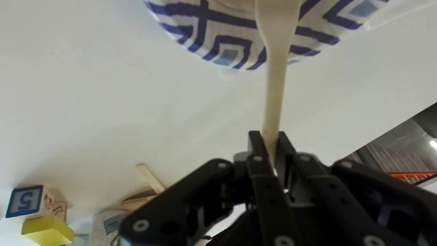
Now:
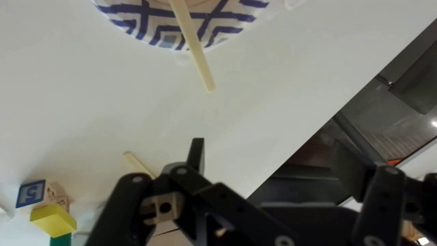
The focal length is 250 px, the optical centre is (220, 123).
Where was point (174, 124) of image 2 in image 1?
[199, 140]
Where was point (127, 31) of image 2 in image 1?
[179, 40]
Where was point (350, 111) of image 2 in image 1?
hidden
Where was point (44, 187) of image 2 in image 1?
[41, 194]
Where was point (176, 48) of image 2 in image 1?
[234, 67]
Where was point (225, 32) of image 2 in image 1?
[297, 54]
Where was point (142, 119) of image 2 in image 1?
[166, 133]
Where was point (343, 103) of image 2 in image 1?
[383, 132]
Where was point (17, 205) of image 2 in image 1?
[7, 214]
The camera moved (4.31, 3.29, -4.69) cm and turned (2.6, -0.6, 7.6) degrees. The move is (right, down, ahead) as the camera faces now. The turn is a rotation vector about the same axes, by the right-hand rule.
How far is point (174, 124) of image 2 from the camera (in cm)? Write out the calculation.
In image 1: (199, 140)
Lens distortion: small
Without the rotation = (199, 140) rotated by (-2.6, 0.6, -7.6) degrees = (205, 154)
Disparity in x = 205 - 174 = 31 px
Pixels from centre = 205 - 220 = -15 px
Depth = (focal length * move right - pixels from centre * move ahead) / disparity = (250 * 4.31 - (-15) * (-4.69)) / 31 = (1077.5 - 70.35) / 31 = 1007.15 / 31 = 32.5 cm
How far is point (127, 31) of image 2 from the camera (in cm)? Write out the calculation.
In image 1: (179, 40)
Lens distortion: small
Without the rotation = (179, 40) rotated by (-2.6, 0.6, -7.6) degrees = (172, 58)
Disparity in x = 172 - 127 = 45 px
Pixels from centre = 172 - 220 = -48 px
Depth = (focal length * move right - pixels from centre * move ahead) / disparity = (250 * 4.31 - (-48) * (-4.69)) / 45 = (1077.5 - 225.12) / 45 = 852.38 / 45 = 18.9 cm
